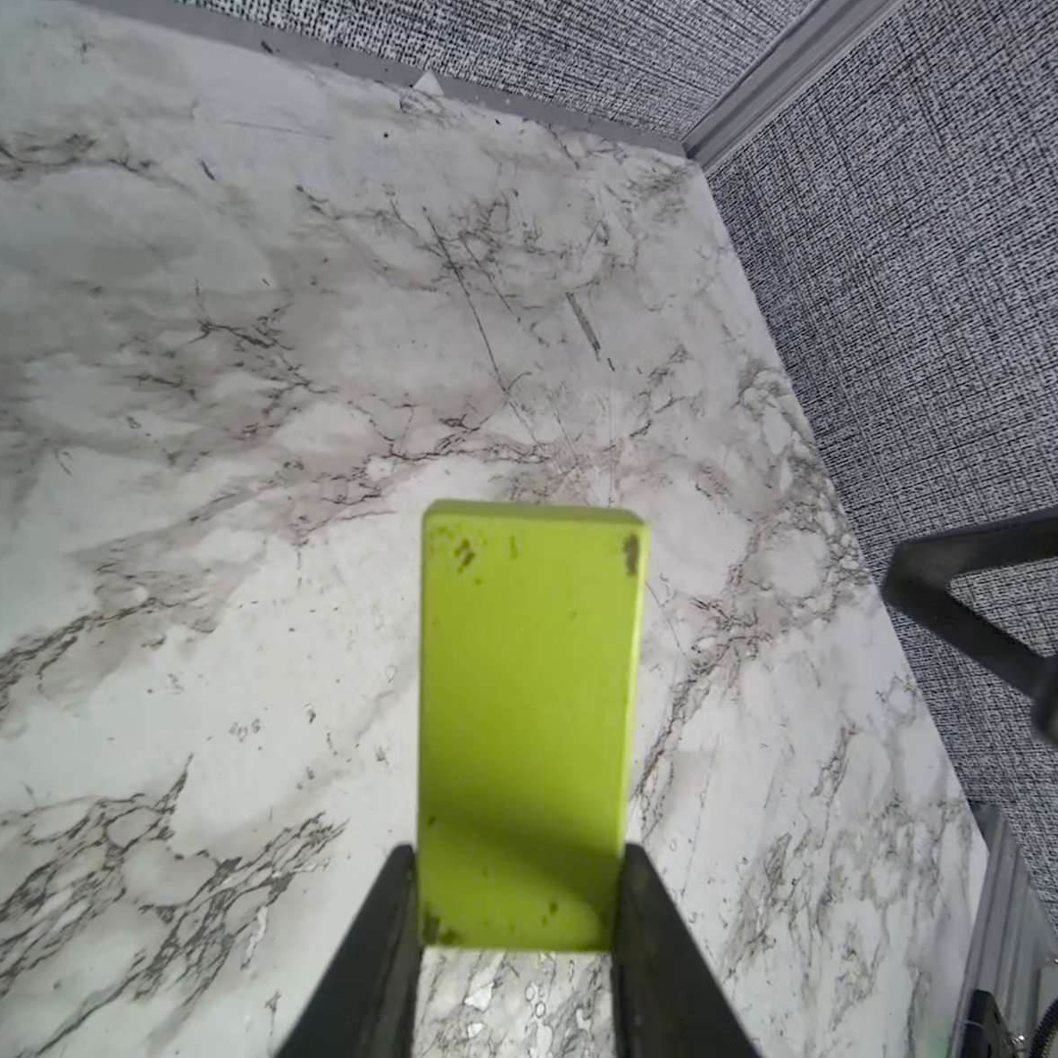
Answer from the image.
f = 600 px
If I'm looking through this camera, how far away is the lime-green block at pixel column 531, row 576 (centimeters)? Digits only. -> 7.9
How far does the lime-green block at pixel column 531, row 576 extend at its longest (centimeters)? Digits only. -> 5.9
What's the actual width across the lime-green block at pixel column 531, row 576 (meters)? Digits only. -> 0.029
